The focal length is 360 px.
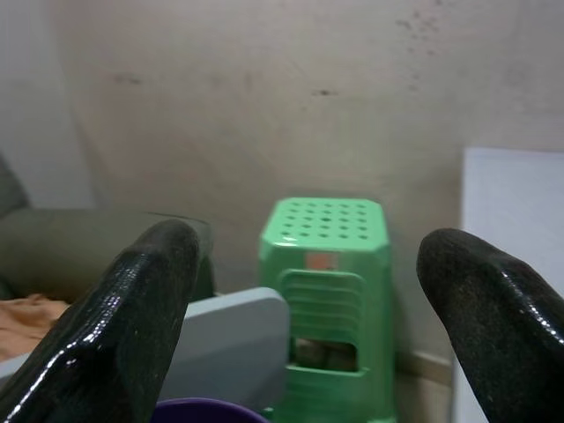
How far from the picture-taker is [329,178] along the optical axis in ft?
3.329

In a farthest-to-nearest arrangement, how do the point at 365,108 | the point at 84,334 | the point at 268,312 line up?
the point at 365,108
the point at 268,312
the point at 84,334

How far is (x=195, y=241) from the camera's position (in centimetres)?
10.2

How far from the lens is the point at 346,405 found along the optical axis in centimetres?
85.6

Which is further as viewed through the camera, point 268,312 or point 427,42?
point 427,42

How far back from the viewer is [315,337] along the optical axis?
815 mm

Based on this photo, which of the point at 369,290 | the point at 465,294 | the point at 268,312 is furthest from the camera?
the point at 369,290

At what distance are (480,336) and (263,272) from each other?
0.711 m

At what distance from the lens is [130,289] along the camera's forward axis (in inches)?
2.57

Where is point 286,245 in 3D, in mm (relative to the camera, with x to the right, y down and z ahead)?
(3, 71, 739)

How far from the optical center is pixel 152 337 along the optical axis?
0.230 feet

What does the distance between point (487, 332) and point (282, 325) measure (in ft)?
1.538

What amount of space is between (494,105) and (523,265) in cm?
91.4

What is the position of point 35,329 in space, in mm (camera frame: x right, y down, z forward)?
(-521, 246, 739)

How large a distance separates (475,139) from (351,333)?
0.543m

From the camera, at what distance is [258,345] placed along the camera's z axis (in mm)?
510

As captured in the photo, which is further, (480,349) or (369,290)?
(369,290)

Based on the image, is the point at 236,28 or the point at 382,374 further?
the point at 236,28

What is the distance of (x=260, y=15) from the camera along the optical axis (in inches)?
36.27

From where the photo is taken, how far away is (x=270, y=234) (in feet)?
2.537

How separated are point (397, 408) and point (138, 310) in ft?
3.777

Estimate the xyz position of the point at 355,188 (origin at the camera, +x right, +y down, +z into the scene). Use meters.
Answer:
(0.194, -0.064, 0.992)
